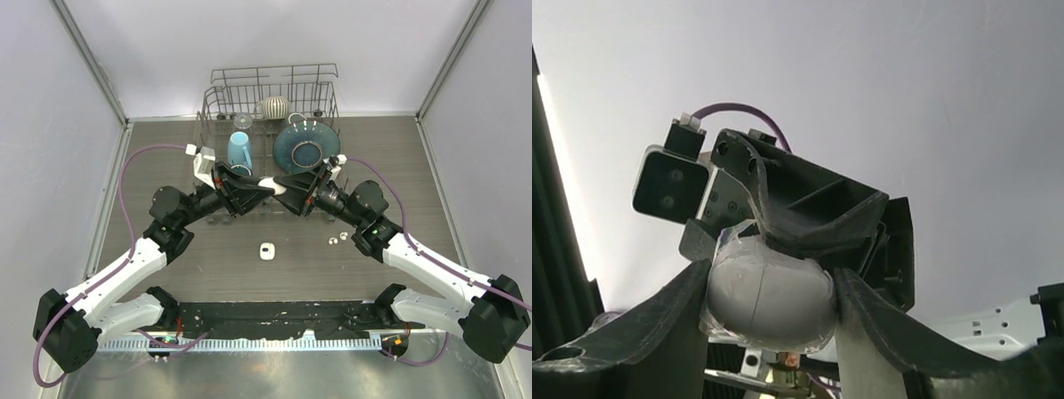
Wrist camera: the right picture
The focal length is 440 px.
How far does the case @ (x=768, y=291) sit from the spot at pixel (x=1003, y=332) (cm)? Approx. 41.7 centimetres.
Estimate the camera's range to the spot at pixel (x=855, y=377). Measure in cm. Approx. 10.4 centimetres.
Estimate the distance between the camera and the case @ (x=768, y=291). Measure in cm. Approx. 12.3 centimetres.
